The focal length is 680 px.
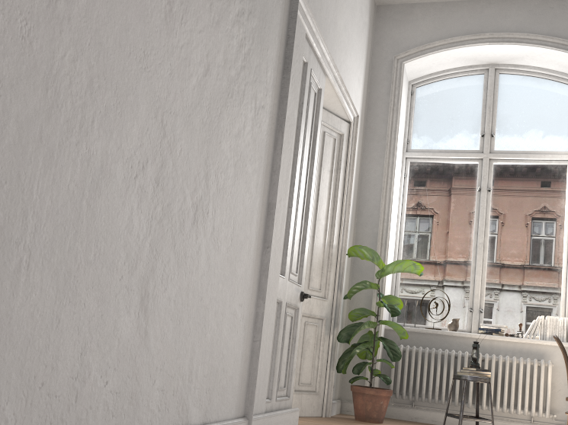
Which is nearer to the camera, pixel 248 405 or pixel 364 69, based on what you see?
pixel 248 405

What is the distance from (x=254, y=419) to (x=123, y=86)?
237cm

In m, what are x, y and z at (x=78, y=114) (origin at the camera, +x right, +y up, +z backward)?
(-0.68, 0.32, -2.23)

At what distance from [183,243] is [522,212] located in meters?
5.12

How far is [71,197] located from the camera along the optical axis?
2.21 meters

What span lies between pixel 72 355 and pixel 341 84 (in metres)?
4.28

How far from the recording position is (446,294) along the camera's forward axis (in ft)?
23.0

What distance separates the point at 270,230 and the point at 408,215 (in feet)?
11.9

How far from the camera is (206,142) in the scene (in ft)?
10.7

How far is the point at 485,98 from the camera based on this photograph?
7598 mm

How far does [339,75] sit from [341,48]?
13.5 inches

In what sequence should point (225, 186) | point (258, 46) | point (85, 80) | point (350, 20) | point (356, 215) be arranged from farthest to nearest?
point (356, 215)
point (350, 20)
point (258, 46)
point (225, 186)
point (85, 80)

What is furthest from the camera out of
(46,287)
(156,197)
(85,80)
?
(156,197)

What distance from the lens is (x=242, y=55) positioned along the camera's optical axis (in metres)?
3.70

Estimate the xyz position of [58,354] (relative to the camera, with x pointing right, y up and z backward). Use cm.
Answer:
(-74, -47, -217)

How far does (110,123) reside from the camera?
2434mm

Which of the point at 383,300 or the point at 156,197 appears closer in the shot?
the point at 156,197

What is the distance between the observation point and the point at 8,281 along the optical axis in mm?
1925

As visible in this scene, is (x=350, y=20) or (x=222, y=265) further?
(x=350, y=20)

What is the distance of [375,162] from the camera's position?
7257 millimetres

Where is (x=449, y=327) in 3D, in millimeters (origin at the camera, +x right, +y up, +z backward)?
(1694, -1178, -6958)

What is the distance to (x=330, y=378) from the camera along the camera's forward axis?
6226 mm

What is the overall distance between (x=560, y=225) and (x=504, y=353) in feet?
4.85
